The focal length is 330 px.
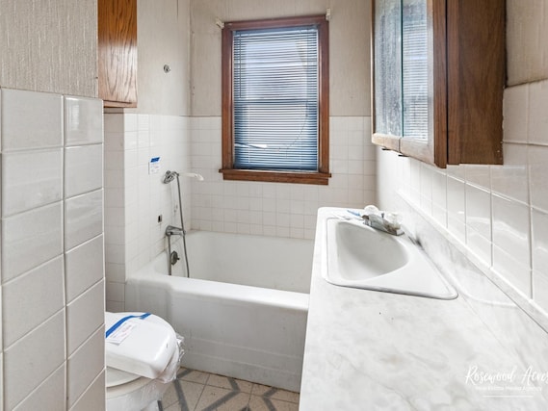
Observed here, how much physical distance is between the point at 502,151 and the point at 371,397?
56cm

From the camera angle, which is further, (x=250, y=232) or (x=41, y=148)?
(x=250, y=232)

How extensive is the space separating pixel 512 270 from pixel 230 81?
2.58 m

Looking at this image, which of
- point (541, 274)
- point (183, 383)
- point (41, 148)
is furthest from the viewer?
point (183, 383)

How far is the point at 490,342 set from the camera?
77 centimetres

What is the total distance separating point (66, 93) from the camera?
514 mm

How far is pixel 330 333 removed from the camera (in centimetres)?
78

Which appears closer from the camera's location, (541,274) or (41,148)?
(41,148)

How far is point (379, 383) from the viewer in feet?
2.07

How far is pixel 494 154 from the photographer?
0.72 meters

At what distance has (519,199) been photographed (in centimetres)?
66

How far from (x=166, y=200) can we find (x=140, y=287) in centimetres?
74

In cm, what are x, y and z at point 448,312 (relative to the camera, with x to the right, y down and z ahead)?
(46, 28, 90)

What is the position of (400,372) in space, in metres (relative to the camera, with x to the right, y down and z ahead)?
(0.25, 0.33, 0.66)

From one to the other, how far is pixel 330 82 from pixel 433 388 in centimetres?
243

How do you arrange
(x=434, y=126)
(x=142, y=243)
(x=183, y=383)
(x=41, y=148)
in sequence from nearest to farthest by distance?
(x=41, y=148)
(x=434, y=126)
(x=183, y=383)
(x=142, y=243)

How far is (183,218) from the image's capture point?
2.86m

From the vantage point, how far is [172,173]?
2.56 m

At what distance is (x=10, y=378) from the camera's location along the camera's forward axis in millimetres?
427

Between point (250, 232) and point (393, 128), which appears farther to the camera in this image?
point (250, 232)

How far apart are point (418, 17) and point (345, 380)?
0.91 m

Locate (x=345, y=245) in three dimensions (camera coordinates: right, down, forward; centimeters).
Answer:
(33, 19, 156)

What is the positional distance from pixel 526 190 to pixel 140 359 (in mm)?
1287
